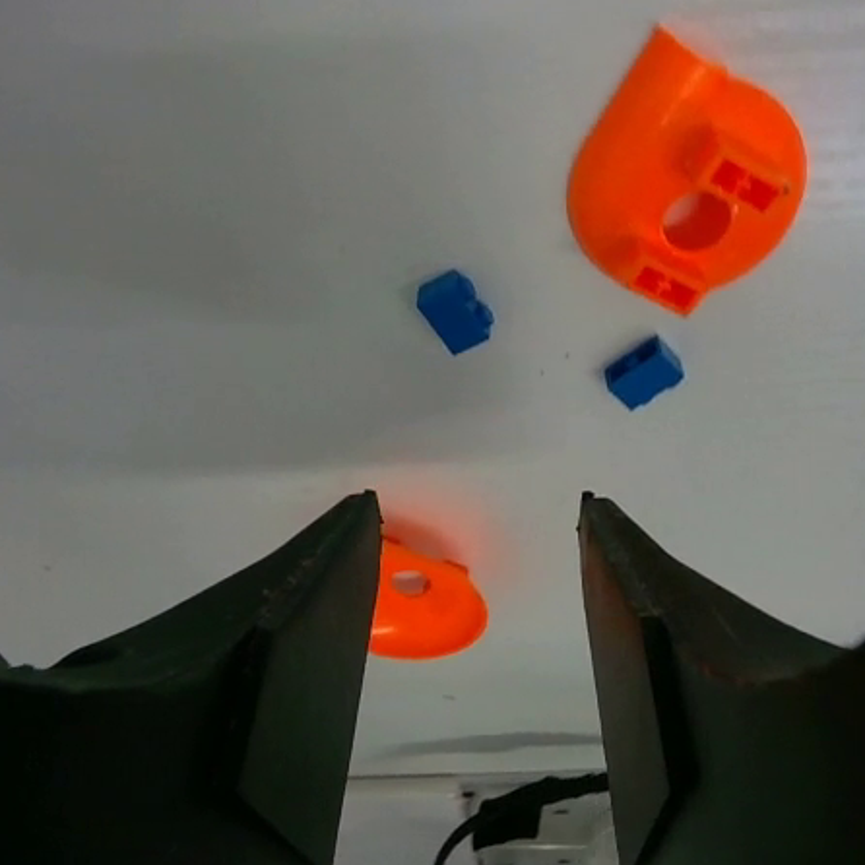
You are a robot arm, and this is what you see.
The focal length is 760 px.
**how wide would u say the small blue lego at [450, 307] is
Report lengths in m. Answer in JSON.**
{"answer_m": 0.012}

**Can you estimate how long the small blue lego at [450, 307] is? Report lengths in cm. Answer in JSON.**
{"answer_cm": 1.7}

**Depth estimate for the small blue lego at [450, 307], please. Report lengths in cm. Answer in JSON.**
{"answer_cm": 16.6}

